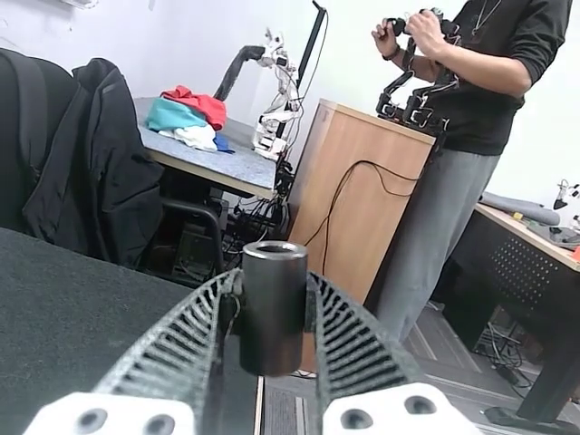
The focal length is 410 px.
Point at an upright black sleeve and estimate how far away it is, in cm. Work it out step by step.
Position in the image: (273, 314)
Endpoints: (239, 305), (306, 311)
Span in the image = sqrt((306 - 239)**2 + (311 - 305)**2) = 67 px
Real span ~ 2.1 cm
Distance from the camera = focal length * real span / span in the image = 410 * 2.1 / 67 = 12.9 cm
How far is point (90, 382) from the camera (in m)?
0.263
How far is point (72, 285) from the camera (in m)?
0.344
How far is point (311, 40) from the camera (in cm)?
112.4
